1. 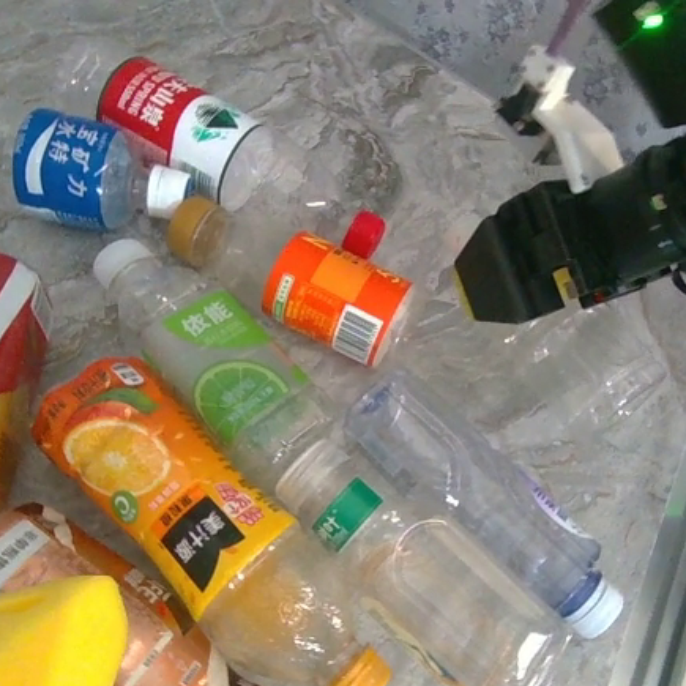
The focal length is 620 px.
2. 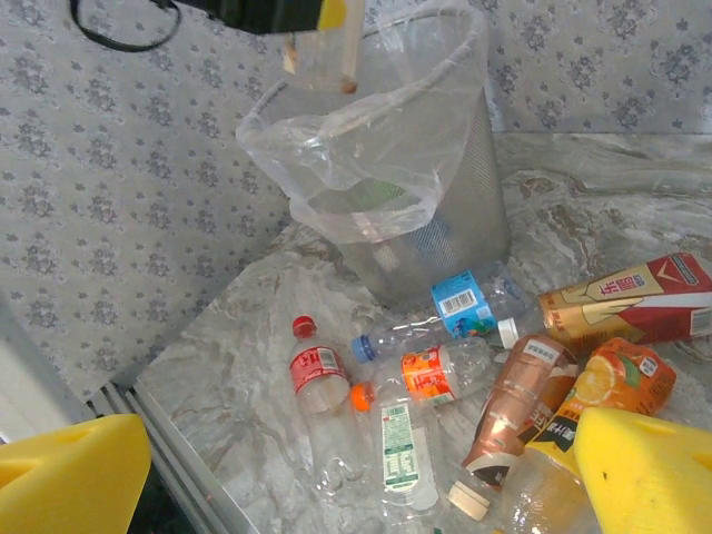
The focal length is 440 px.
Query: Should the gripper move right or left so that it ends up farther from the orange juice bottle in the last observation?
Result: left
